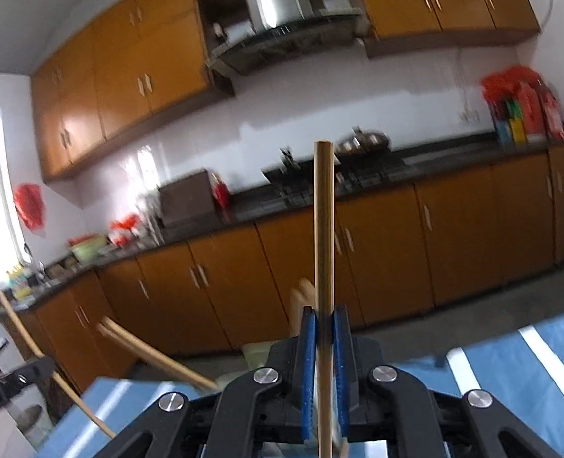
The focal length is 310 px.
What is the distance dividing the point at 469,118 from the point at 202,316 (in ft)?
6.679

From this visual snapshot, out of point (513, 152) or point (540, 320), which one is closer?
point (540, 320)

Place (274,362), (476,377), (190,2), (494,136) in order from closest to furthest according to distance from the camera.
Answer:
(274,362) < (476,377) < (190,2) < (494,136)

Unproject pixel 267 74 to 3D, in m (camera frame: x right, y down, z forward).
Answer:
(-0.120, -0.986, 1.798)

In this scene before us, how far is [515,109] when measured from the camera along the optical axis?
4.502 feet

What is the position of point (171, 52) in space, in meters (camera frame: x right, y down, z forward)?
(-0.675, -1.014, 1.489)

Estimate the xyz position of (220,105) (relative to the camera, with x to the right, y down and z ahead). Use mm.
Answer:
(-427, -811, 1895)

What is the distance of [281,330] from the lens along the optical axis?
1569mm

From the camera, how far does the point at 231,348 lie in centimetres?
166.2

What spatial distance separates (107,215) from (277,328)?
1703 millimetres

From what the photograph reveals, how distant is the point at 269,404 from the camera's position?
0.224 feet

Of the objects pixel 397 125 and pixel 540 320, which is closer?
pixel 540 320

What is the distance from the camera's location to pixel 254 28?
146.3 cm

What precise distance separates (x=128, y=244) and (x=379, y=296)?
1643 mm

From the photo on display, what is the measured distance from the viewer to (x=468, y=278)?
1.334 m

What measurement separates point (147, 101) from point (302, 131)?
0.972 meters

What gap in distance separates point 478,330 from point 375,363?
4.762 ft

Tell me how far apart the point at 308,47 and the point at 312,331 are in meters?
1.873

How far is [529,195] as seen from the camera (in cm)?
116.4

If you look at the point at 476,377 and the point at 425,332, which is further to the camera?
the point at 425,332

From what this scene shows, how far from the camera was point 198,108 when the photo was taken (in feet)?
6.039

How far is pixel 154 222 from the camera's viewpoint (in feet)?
6.782

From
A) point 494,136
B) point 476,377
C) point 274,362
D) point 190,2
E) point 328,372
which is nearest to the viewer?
point 274,362
